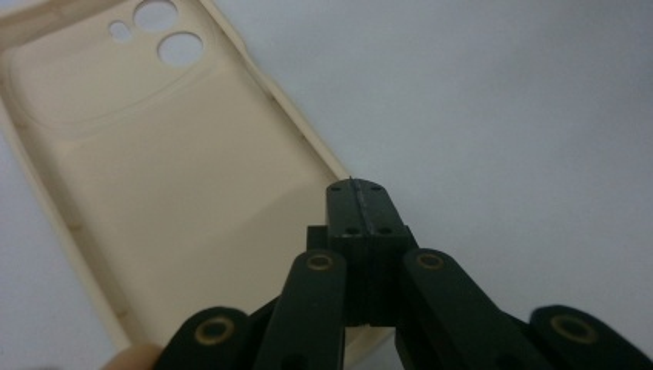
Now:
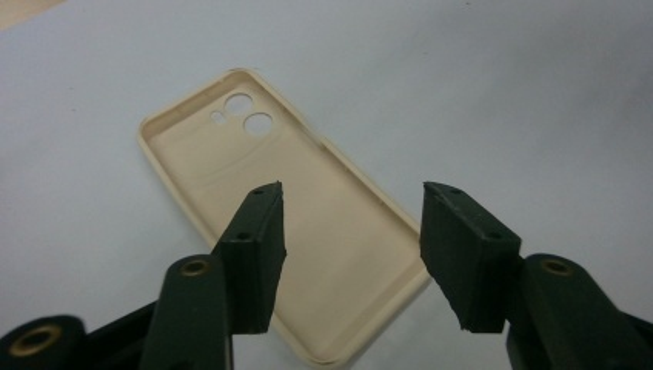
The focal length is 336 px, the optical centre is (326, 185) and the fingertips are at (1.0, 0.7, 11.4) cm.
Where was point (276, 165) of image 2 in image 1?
[198, 113]
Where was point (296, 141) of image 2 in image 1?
[233, 80]
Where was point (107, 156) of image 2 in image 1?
out of view
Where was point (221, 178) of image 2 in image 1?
[107, 125]
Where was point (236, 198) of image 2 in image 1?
[125, 160]
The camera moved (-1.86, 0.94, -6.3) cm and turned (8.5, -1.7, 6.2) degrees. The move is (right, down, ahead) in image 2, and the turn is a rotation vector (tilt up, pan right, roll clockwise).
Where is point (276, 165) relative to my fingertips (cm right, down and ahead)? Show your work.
Match in image 1: (198, 113)
Lens distortion: small
Corrected for the turn = (198, 113) rotated by (-8.5, 1.7, -6.2) degrees = (207, 177)
Parallax in x = 207 - 276 = -69 px
Pixels from centre = 207 - 326 = -119 px
Depth = (focal length * move right - pixels from centre * move ahead) / parallax = (336 * (-1.86) - (-119) * (-6.3)) / (-69) = (-624.96 - 749.7) / (-69) = -1374.66 / (-69) = 19.9 cm
Right of the camera = (x - centre x) * depth / focal length = (276 - 326) * 19.9 / 336 = -3.0 cm
Down from the camera = (y - centre y) * depth / focal length = (165 - 185) * 19.9 / 336 = -1.2 cm
Offset = (right, down, depth) - fingertips = (-3.0, -1.2, 19.9) - (1.0, 0.7, 11.4) = (-4.0, -1.9, 8.5) cm
Would closing now pinch that exact spot? no
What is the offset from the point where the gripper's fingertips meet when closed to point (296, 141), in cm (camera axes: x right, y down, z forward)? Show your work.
Match in image 1: (233, 80)
Lens distortion: small
Corrected for the turn = (233, 80) rotated by (-8.5, 1.7, -6.2) degrees = (239, 143)
Parallax in x = 239 - 296 = -57 px
Pixels from centre = 239 - 326 = -87 px
Depth = (focal length * move right - pixels from centre * move ahead) / parallax = (336 * (-1.86) - (-87) * (-6.3)) / (-57) = (-624.96 - 548.1) / (-57) = -1173.06 / (-57) = 20.6 cm
Right of the camera = (x - centre x) * depth / focal length = (296 - 326) * 20.6 / 336 = -1.8 cm
Down from the camera = (y - centre y) * depth / focal length = (141 - 185) * 20.6 / 336 = -2.7 cm
Offset = (right, down, depth) - fingertips = (-1.8, -2.7, 20.6) - (1.0, 0.7, 11.4) = (-2.8, -3.4, 9.2) cm
Would closing now pinch that exact spot? no
